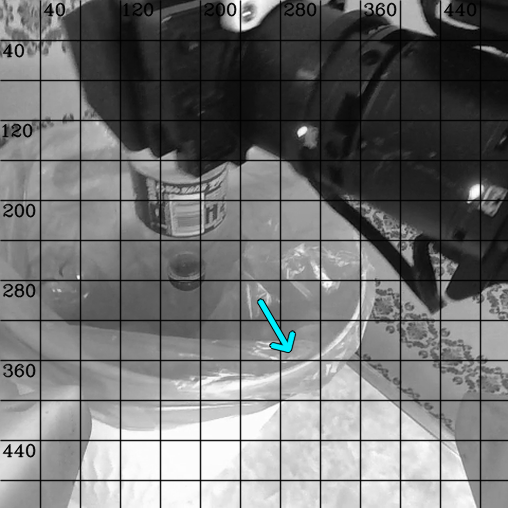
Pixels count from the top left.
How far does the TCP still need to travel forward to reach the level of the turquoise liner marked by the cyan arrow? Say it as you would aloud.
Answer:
one hundred eighteen millimetres
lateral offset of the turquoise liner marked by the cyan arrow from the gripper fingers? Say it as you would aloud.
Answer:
right by eight millimetres
